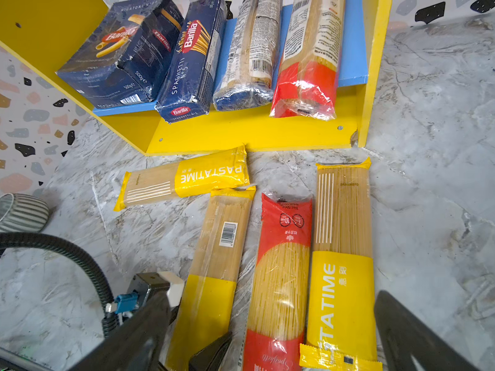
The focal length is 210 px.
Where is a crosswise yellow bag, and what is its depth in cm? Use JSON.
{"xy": [218, 170], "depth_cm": 39.8}
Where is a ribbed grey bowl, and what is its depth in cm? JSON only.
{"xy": [28, 214], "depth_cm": 47.4}
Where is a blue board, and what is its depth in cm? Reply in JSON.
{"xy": [354, 65], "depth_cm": 26.7}
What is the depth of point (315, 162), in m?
0.389
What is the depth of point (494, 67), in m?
0.374
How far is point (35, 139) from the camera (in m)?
0.617
